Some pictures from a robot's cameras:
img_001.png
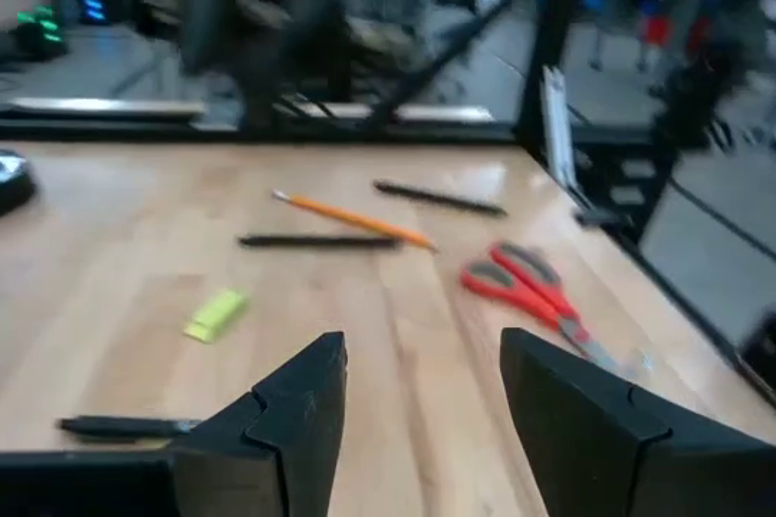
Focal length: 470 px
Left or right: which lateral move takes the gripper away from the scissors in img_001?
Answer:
left
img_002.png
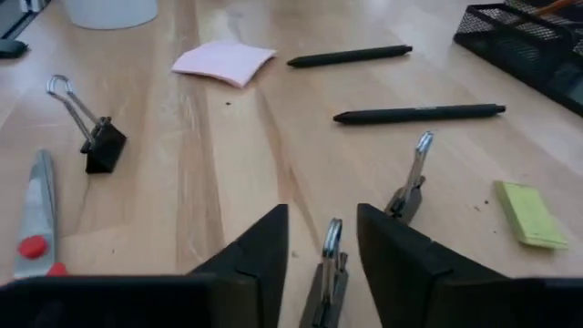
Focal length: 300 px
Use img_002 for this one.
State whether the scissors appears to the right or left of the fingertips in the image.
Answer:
left
